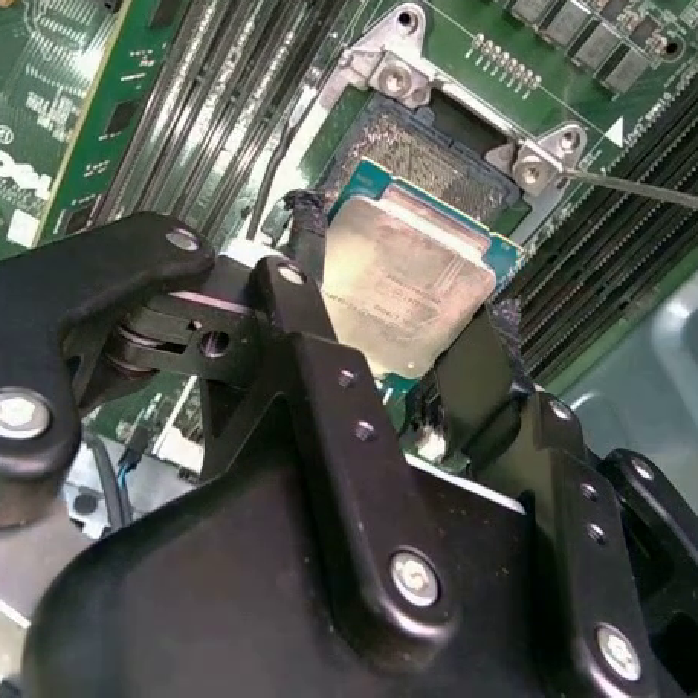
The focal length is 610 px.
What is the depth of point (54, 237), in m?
0.164
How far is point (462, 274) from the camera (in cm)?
14.4
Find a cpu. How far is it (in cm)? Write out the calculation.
Location: (403, 278)
Endpoints: (326, 234), (467, 321)
Span in pixels = √((467 - 326)² + (321 - 234)²) = 166 px
Physical span ≈ 4.2 cm
Distance = focal length × physical span / span in pixels = 610 × 4.2 / 166 = 15.4 cm
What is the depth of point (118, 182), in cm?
17.7
